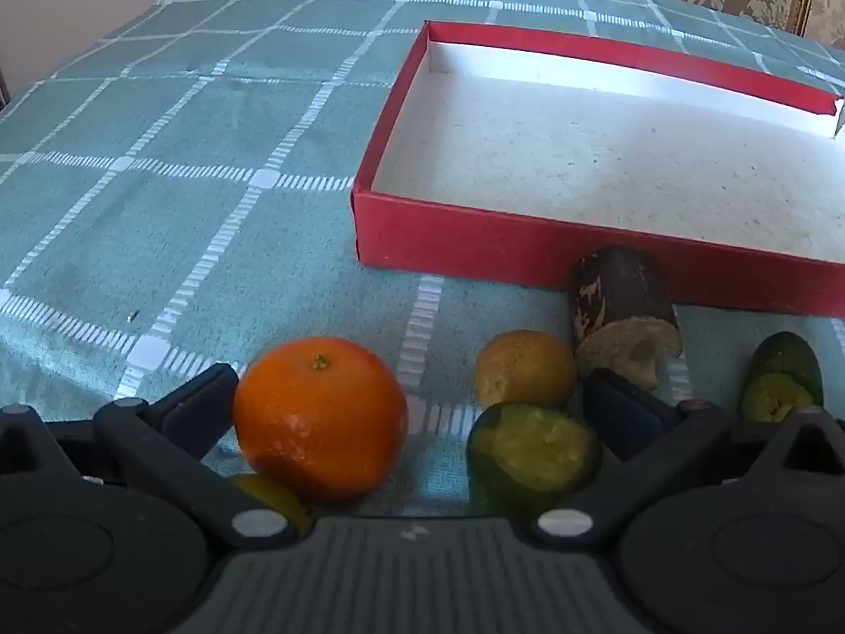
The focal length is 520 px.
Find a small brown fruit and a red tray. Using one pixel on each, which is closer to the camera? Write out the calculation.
Small brown fruit: pixel (524, 368), depth ≈ 13.4 cm
Red tray: pixel (463, 238), depth ≈ 17.2 cm
Compare the depths: 13.4 < 17.2
Closer to the camera: small brown fruit
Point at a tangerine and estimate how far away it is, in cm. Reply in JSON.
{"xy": [320, 417], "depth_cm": 11.1}
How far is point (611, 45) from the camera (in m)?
0.296
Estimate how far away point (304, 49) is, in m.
0.363
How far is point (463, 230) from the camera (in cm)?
16.9
